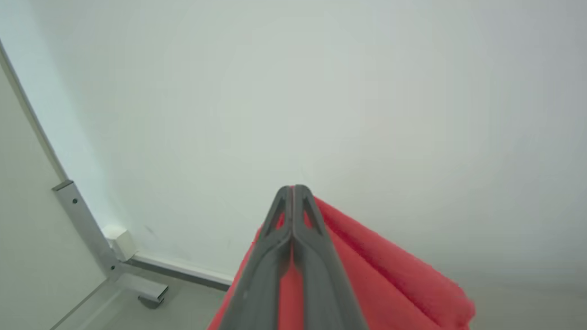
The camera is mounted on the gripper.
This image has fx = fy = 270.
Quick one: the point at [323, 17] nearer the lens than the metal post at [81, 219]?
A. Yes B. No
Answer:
A
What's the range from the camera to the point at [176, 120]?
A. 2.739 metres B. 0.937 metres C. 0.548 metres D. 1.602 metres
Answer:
C
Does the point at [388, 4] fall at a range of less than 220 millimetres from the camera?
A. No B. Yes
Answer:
A
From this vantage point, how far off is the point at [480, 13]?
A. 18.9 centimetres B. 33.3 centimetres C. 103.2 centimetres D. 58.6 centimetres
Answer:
B
